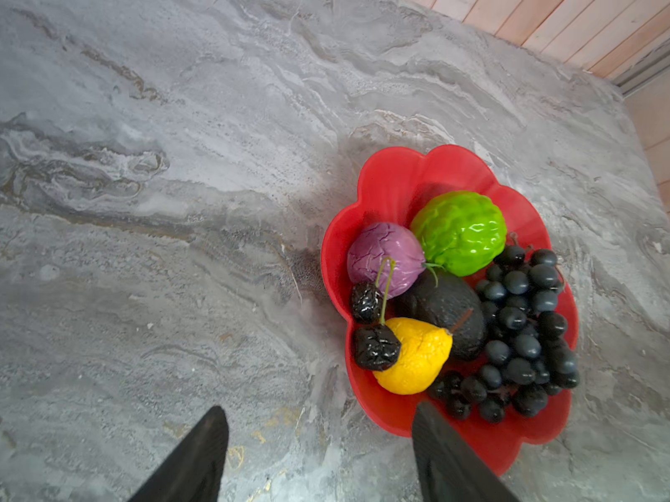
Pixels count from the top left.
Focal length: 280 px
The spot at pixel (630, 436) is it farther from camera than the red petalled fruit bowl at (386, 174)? Yes
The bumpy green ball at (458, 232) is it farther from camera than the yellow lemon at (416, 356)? Yes
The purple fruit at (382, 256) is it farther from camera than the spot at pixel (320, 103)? No
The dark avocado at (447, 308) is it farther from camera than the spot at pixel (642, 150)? No
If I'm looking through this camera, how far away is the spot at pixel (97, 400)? 16.8 centimetres
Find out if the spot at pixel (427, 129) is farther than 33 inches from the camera No
